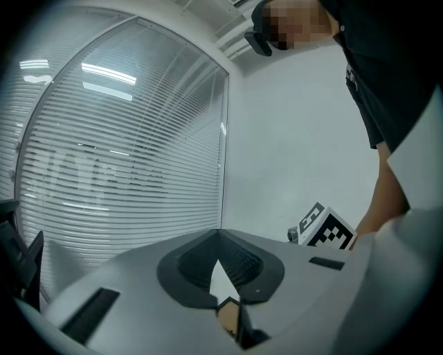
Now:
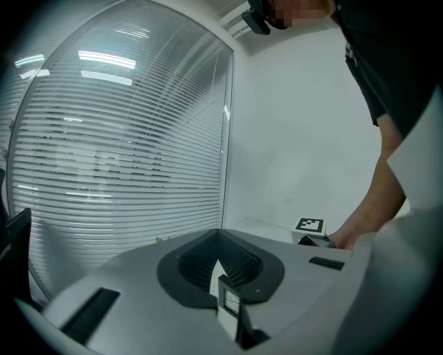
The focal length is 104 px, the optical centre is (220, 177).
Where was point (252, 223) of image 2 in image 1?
hidden
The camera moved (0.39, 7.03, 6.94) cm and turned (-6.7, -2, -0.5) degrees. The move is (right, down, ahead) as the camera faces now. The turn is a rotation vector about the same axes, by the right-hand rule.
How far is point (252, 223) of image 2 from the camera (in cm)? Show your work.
In image 1: hidden, so can't triangulate
Depth ~ 64.5 cm
